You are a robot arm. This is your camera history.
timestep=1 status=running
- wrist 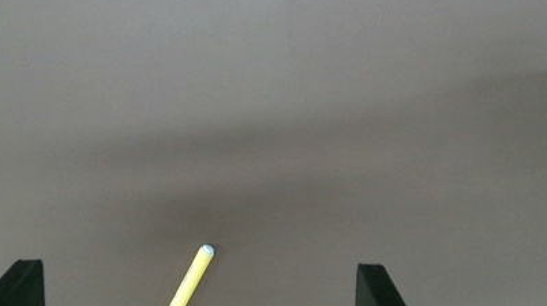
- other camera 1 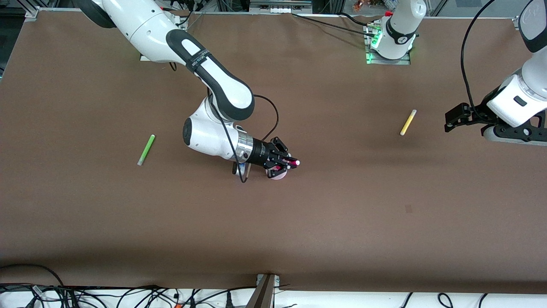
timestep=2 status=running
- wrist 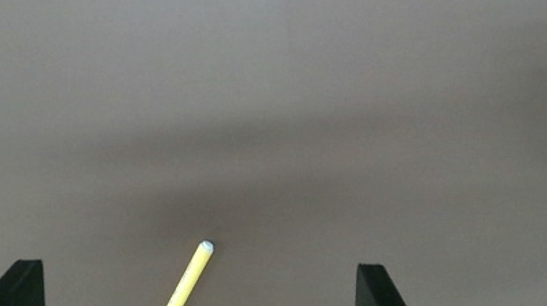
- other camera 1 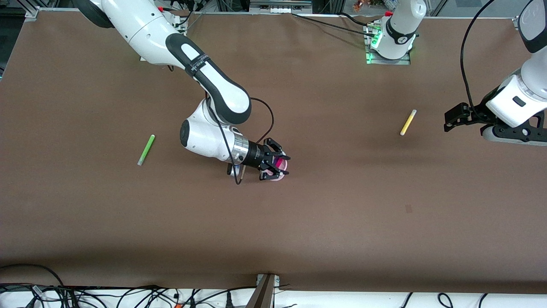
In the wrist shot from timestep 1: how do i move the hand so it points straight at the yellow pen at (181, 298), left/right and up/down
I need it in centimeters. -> left: 4.6 centimeters, down: 21.0 centimeters
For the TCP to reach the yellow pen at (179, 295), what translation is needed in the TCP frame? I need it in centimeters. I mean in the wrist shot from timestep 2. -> left: 4.9 centimeters, down: 20.7 centimeters, forward: 38.0 centimeters
